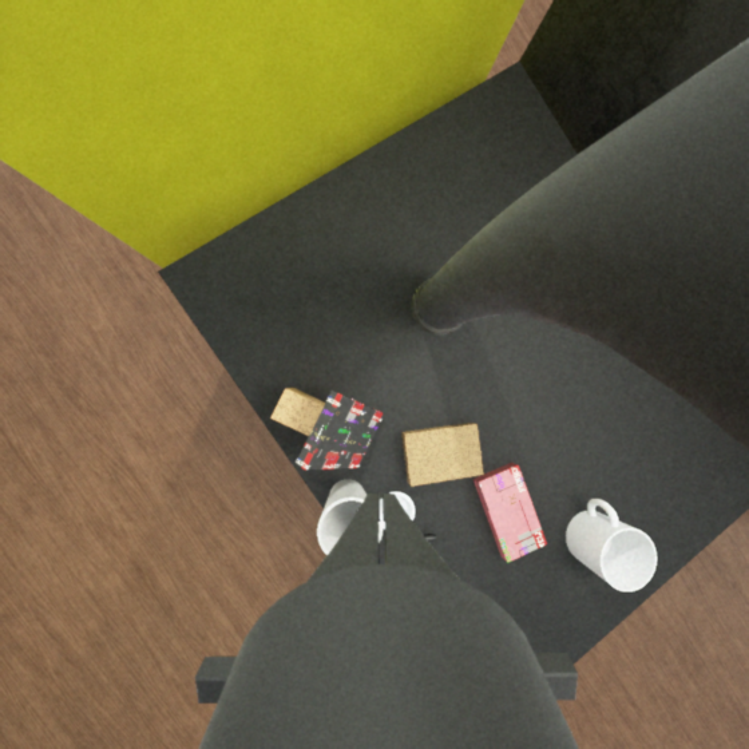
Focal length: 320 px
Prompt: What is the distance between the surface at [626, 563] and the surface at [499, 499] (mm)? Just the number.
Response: 223

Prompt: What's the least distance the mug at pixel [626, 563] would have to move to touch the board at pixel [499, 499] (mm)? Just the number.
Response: 46

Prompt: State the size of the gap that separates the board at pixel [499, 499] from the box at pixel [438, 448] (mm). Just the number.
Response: 9

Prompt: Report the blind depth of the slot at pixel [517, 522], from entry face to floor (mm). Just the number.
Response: 4

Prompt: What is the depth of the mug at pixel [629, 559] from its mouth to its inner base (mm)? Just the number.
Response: 70

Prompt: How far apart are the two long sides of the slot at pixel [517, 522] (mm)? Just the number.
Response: 32

